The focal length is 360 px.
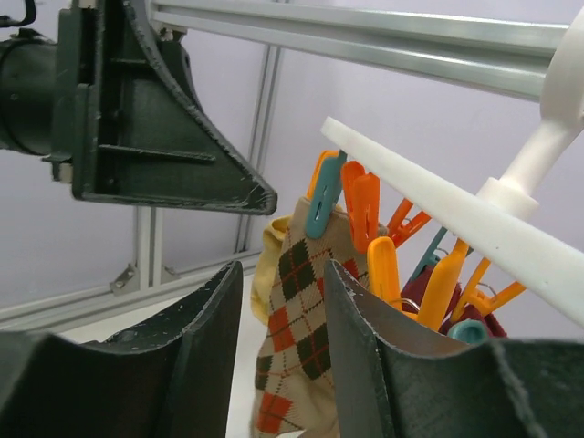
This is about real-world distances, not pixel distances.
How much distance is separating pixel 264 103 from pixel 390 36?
1.969 feet

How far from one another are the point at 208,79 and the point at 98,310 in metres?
0.465

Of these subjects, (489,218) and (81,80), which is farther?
(81,80)

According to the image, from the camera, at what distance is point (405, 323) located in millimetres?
85

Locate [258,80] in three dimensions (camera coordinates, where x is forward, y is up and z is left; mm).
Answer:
(765, 303, 71)

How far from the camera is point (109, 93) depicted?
0.502 feet

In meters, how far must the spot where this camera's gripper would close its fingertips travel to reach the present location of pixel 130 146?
0.090

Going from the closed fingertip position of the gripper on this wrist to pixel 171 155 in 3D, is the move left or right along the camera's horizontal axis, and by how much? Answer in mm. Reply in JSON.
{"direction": "left", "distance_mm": 51}

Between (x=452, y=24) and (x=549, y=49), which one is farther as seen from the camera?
(x=452, y=24)

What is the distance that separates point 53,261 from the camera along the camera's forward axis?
2.201 feet

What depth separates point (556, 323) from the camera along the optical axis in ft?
1.434

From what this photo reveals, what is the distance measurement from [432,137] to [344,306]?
0.497 metres

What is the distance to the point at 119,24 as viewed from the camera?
0.155m

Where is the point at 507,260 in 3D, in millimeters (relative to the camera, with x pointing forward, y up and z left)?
(104, -11, -64)

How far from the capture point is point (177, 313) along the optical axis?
9.0cm

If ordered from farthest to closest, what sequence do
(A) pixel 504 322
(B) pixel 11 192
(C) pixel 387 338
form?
(B) pixel 11 192 → (A) pixel 504 322 → (C) pixel 387 338

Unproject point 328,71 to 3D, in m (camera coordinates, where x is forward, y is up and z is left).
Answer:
(0.662, 0.279, -0.069)

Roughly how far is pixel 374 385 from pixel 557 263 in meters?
0.068

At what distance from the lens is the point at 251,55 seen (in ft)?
2.384

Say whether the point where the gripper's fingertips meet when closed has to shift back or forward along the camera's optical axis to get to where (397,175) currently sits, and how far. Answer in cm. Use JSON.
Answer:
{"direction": "back", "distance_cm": 2.1}

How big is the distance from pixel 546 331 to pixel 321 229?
0.431 m

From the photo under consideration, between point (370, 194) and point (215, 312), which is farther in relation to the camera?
point (370, 194)

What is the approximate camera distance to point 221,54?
2.242 feet

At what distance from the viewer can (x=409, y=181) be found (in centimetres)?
12.5

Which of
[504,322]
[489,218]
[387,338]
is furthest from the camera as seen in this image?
[504,322]

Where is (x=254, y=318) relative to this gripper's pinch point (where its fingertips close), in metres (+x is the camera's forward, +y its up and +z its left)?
(0.541, -0.167, 0.069)

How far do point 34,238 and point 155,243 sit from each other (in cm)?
22.6
